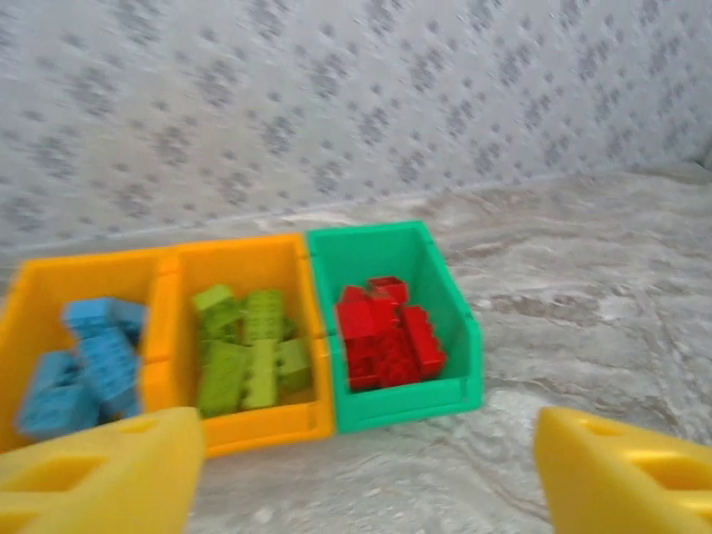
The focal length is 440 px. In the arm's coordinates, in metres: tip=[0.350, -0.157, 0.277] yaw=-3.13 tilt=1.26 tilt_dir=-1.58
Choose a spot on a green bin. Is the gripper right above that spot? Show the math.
Green bin: pixel (414, 403)
Spot straight below the gripper: below the picture
Offset right in the picture ≈ 0.052 m
Offset up in the picture ≈ 0.132 m
Picture right, in the arm's axes = (cos(yaw), sin(yaw)) = (cos(-3.13), sin(-3.13)) = (-1.000, -0.012)
Picture up, in the arm's axes = (-sin(yaw), cos(yaw)) = (0.012, -1.000)
Move = offset right × picture right + offset up × picture up = 0.052 × (-1.000, -0.012) + 0.132 × (0.012, -1.000) = (-0.050, -0.133) m
Goal = tip + move = (0.350, -0.157) + (-0.050, -0.133) = (0.300, -0.290) m
Length of the move = √((-0.050)² + (-0.133)²) = 0.142 m
Lined up (within 0.02 m)? 0.142 ≥ 0.02, so no
